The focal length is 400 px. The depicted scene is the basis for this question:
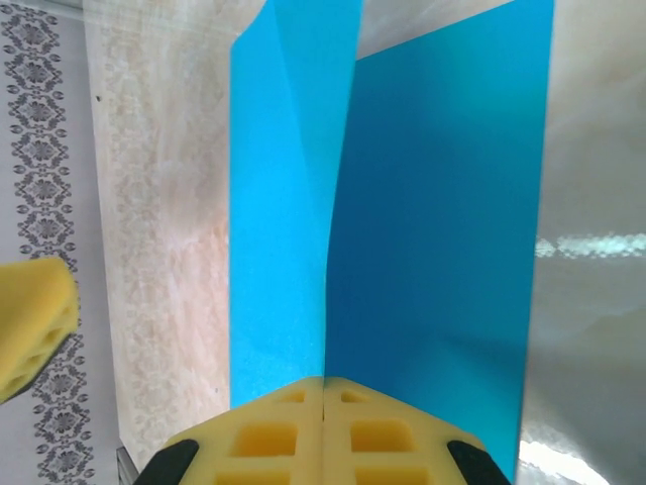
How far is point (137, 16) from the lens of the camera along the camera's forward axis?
34.8 centimetres

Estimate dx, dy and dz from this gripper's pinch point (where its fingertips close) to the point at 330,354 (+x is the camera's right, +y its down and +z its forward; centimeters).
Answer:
(0.2, 0.5, 5.8)

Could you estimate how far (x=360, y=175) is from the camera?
0.132 m

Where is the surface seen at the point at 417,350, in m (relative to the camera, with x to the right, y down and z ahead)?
(0.028, 0.031, 0.118)

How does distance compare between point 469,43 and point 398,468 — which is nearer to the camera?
point 398,468

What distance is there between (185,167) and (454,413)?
9.11 inches

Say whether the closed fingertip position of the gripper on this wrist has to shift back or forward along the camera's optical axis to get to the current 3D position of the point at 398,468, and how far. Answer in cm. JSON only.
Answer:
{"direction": "back", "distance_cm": 3.6}

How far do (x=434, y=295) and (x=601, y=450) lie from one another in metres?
0.049

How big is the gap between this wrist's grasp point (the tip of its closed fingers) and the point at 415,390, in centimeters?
3.8

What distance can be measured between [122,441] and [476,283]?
64.4 centimetres

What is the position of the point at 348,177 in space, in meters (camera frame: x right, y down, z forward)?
(0.009, -0.024, 0.137)

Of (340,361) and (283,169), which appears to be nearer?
(340,361)

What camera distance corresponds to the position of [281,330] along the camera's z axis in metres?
0.179

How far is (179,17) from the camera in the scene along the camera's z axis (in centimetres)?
26.3

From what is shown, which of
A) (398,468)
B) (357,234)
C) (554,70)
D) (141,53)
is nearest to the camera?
(398,468)

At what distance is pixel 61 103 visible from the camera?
1.958ft

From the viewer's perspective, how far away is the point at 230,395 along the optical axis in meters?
0.231

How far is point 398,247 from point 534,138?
0.048 meters

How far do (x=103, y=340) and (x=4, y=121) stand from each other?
34.9 centimetres

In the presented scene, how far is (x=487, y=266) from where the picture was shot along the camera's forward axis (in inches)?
3.88

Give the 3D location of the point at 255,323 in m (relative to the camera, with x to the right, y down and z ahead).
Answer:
(-0.034, 0.038, 0.198)

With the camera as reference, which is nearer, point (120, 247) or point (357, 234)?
point (357, 234)

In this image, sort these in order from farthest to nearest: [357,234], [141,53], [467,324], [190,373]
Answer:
[141,53] > [190,373] > [357,234] > [467,324]

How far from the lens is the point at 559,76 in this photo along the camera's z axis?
83 mm

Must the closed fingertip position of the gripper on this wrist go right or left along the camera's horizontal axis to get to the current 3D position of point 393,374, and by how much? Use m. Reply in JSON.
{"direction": "right", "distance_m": 0.022}

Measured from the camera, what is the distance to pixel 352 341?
0.140m

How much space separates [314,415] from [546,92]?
8.2cm
